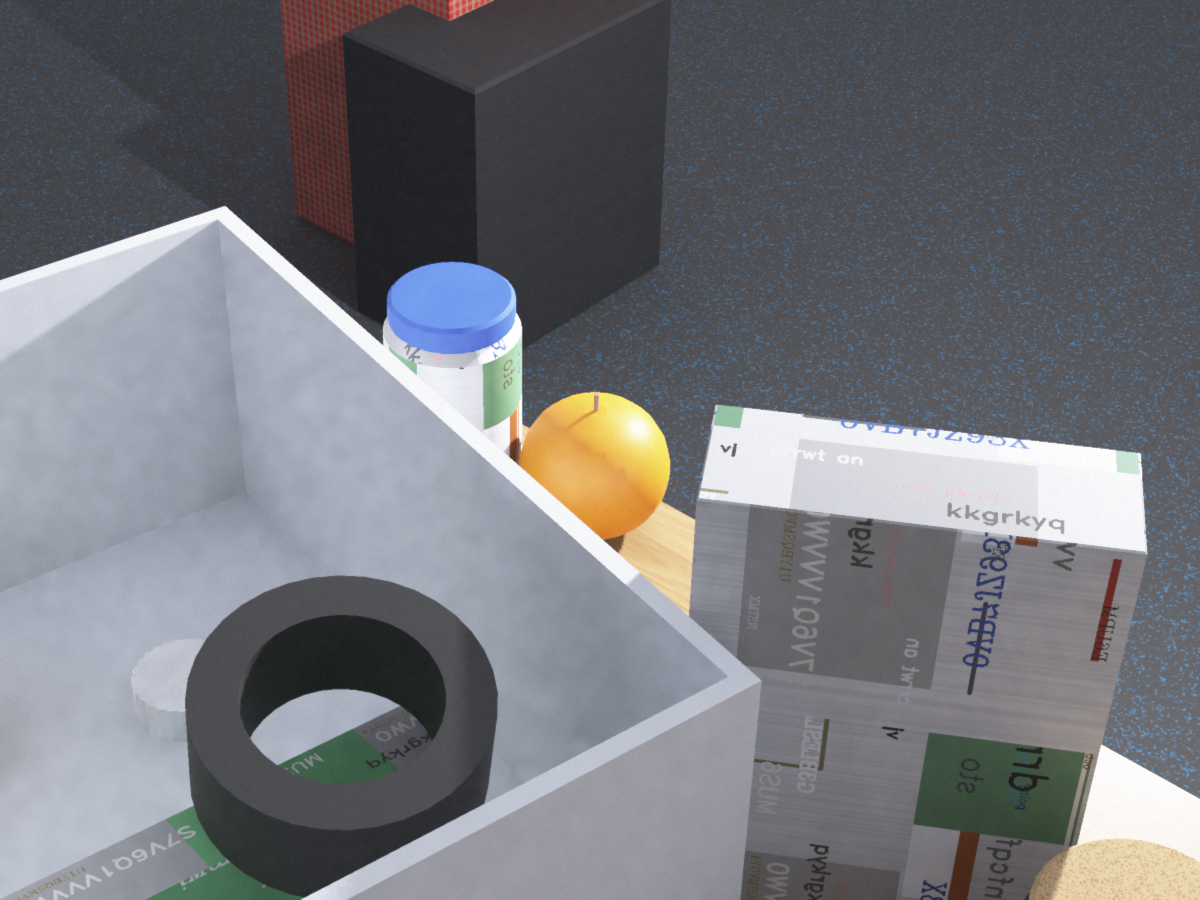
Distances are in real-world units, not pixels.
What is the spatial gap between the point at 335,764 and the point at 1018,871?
0.908 feet

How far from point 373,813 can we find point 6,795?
0.863 feet

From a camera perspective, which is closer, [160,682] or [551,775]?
[551,775]

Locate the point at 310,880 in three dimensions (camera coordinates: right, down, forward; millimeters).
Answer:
(-105, 156, 754)

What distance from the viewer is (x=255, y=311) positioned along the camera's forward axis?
3.264 feet

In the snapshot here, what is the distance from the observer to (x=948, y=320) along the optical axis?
98.05 inches

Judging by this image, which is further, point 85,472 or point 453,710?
point 85,472

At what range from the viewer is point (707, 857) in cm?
79.2

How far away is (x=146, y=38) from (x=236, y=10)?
15.2 centimetres

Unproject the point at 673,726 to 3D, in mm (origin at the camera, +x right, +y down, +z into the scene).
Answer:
(26, 97, 732)

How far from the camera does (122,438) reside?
102.5cm

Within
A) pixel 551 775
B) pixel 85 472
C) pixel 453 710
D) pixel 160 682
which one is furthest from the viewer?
pixel 85 472

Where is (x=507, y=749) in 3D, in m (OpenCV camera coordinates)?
(-0.042, 0.135, 0.937)

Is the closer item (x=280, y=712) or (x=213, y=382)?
(x=280, y=712)

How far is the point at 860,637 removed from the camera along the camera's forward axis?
2.543 feet

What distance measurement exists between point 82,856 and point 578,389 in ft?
4.922

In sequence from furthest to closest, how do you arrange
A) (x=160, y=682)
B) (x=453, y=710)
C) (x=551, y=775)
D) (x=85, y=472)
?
(x=85, y=472) > (x=160, y=682) > (x=453, y=710) > (x=551, y=775)

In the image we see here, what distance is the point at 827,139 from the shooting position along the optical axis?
2.833 metres

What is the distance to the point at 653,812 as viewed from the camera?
2.467 feet

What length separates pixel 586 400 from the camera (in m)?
1.054

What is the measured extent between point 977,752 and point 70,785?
1.322ft

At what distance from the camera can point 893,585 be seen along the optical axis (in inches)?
29.82

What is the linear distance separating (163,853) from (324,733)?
0.185 m
